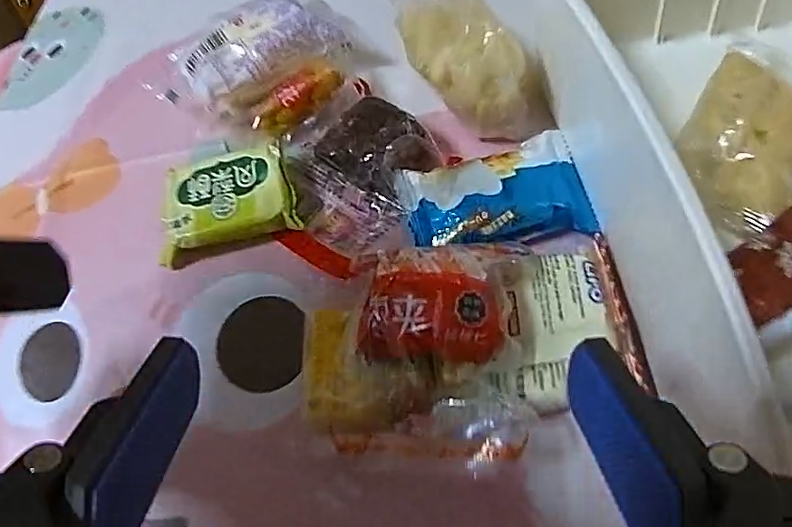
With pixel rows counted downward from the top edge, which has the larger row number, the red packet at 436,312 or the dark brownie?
The red packet.
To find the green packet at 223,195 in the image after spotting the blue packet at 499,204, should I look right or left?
Left.
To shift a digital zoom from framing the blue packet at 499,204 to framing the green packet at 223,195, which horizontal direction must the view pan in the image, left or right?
Left.
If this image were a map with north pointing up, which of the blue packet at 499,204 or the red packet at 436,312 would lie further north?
The blue packet.
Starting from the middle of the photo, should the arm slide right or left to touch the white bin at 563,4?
Right.
